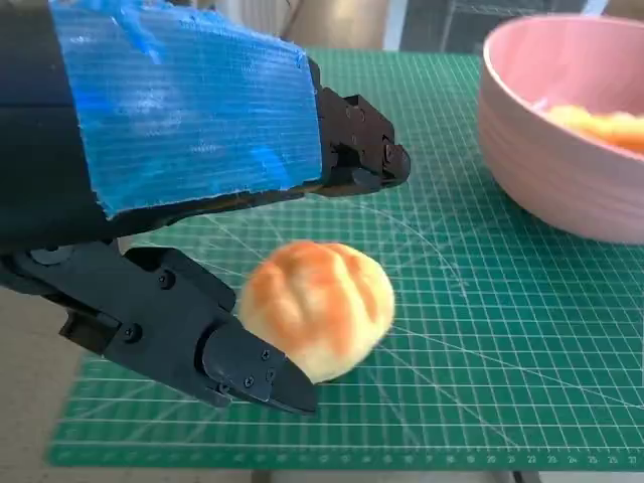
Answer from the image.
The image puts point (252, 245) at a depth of 25 centimeters.
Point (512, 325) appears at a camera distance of 22 centimeters.
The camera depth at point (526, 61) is 28 centimeters.
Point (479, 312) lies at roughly 23 centimeters from the camera.
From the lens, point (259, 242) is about 25 centimeters away.
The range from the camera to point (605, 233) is 21 centimeters.
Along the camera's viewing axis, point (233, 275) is 23 centimeters out.
